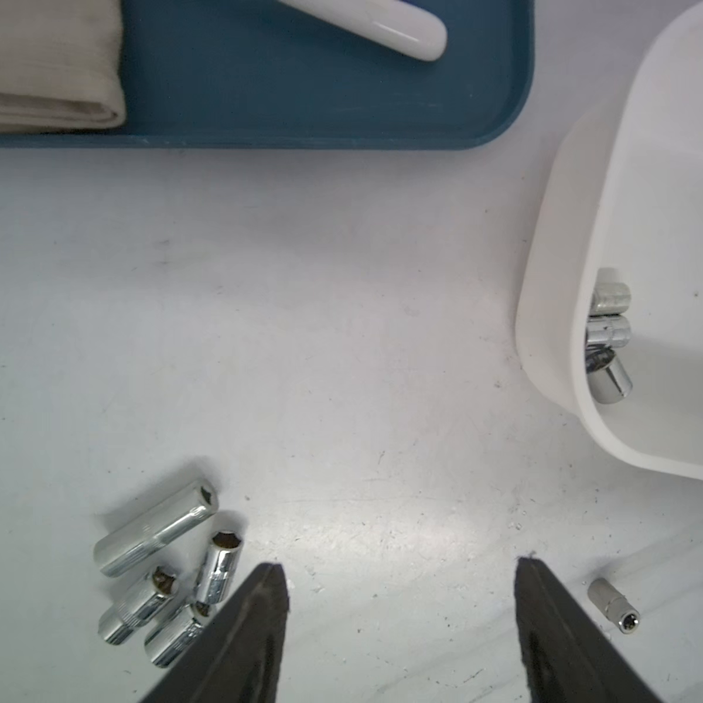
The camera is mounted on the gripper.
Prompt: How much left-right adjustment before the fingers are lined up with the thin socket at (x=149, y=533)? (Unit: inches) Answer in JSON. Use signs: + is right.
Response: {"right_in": -3.9}

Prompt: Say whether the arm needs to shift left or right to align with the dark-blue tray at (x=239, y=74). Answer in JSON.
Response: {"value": "left"}

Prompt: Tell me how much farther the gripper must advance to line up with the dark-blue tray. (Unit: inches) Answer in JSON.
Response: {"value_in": 5.0}

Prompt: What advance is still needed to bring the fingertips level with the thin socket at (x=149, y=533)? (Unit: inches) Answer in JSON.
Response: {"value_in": 2.1}

